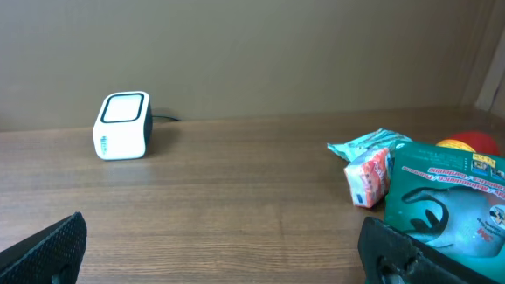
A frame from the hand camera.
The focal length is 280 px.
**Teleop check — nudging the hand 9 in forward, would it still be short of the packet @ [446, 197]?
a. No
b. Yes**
a

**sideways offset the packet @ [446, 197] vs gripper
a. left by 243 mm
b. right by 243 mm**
b

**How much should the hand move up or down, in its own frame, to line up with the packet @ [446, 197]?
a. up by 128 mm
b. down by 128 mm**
b

